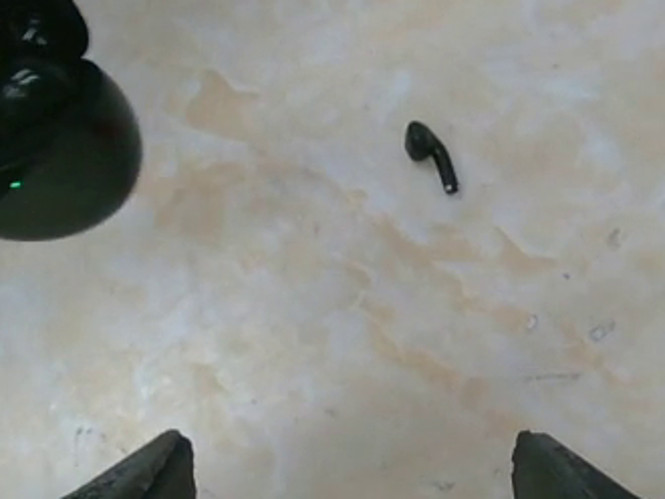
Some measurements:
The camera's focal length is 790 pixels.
Prompt: Need the closer of the spot at pixel <385, 105> and the spot at pixel <319, 383> to the camera.
Response: spot at pixel <319, 383>

Prompt: What's the distance to the spot at pixel <291, 459> from the camera position? [meters]
Response: 0.281

Prompt: What's the extra depth of the spot at pixel <528, 180> beyond the spot at pixel <17, 194>? [meters]
Response: 0.151

Prompt: Estimate the distance from the camera to the spot at pixel <17, 373>. [meters]
Response: 0.318

